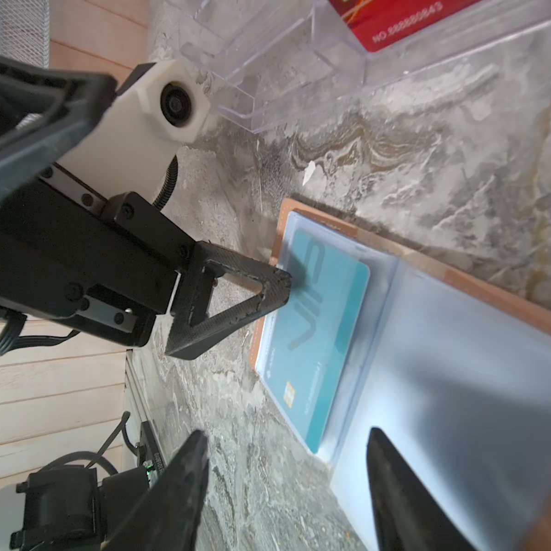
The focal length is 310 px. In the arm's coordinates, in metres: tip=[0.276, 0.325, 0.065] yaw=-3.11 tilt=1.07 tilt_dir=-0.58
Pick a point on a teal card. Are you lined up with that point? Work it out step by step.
Teal card: pixel (323, 334)
Where the gripper would land if it went straight down: (369, 415)
Offset right in the image ≈ -0.025 m
Offset up in the image ≈ 0.026 m
Image right, in the arm's axes = (cos(yaw), sin(yaw)) = (cos(-3.11), sin(-3.11)) = (-1.000, -0.032)
Image up, in the arm's axes = (-sin(yaw), cos(yaw)) = (0.032, -1.000)
Move = offset right × image right + offset up × image up = -0.025 × (-1.000, -0.032) + 0.026 × (0.032, -1.000) = (0.026, -0.025) m
New position = tip + move = (0.276, 0.325) + (0.026, -0.025) = (0.302, 0.300) m
Length of the move = √(0.026² + (-0.025)²) = 0.036 m
Lined up (within 0.02 m)? 0.036 ≥ 0.02, so no
